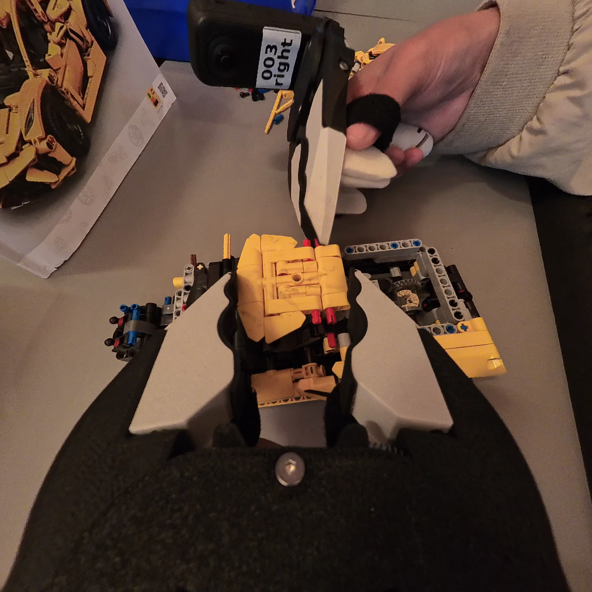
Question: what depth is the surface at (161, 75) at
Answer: 29 cm

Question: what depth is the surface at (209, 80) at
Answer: 19 cm

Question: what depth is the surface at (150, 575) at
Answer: 4 cm

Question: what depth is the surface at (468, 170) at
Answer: 27 cm

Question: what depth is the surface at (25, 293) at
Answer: 21 cm

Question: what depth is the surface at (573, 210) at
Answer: 22 cm

